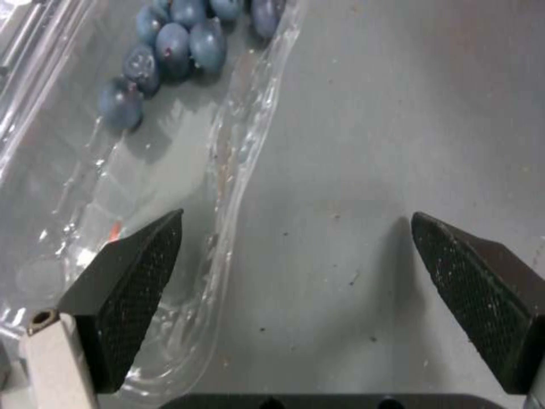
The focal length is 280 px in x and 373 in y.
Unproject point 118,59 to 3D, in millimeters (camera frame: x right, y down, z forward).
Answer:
(-94, -67, 164)

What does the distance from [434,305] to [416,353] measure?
0.019 metres

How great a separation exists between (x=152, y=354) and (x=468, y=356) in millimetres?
140

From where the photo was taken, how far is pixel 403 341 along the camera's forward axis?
4.83 inches

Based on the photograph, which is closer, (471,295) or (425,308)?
(471,295)

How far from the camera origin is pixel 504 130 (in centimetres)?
15.1

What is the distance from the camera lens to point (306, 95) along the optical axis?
0.524 feet

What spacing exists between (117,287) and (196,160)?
0.081 metres

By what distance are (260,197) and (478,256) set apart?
9.2cm

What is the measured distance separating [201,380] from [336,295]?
66 millimetres

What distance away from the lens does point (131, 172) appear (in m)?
0.148

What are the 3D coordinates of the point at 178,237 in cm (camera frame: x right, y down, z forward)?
(-4.0, 1.0, 11.7)

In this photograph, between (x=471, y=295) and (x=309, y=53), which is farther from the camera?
(x=309, y=53)

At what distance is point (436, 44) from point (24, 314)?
9.70 inches

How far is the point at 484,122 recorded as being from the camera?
15.2cm

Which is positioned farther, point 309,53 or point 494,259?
point 309,53

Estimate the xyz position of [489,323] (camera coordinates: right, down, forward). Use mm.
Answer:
(62, 25, 79)

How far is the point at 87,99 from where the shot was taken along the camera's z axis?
0.157 metres

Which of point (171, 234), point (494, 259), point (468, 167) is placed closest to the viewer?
point (494, 259)

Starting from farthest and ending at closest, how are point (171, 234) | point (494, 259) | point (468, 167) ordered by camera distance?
point (468, 167)
point (171, 234)
point (494, 259)

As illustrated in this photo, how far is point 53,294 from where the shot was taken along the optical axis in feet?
0.418

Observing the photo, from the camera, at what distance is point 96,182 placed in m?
0.145

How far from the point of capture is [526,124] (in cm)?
15.2
